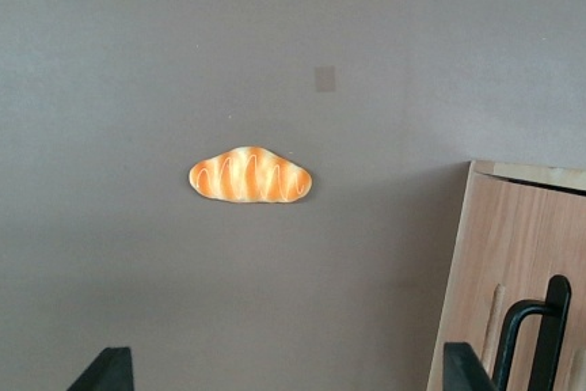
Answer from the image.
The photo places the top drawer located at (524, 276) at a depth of 0.42 metres.
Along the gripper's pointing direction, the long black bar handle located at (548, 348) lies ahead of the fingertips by 0.18 metres.
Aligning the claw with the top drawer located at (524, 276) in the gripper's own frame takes 0.17 metres right and 0.08 metres down.
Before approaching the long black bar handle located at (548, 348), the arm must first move 0.17 metres right and 0.11 metres down.
